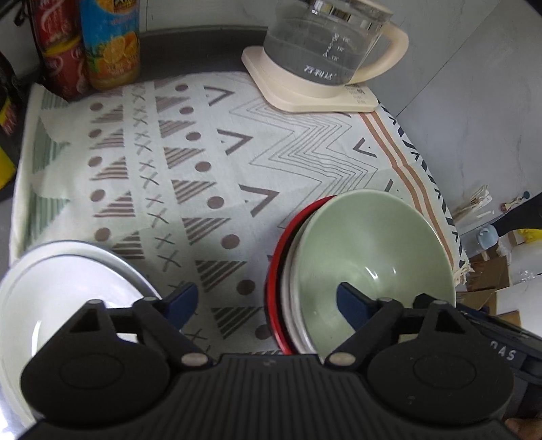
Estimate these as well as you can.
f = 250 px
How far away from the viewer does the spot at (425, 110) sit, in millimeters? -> roughly 812 millimeters
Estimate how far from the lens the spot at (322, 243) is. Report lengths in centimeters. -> roughly 19.4 centimeters
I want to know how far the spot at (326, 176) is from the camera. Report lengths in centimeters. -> roughly 31.7 centimeters
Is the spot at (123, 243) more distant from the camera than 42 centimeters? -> no
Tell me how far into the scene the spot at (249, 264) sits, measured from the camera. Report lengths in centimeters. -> roughly 24.7 centimeters
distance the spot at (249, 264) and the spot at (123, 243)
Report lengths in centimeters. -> roughly 12.7 centimeters
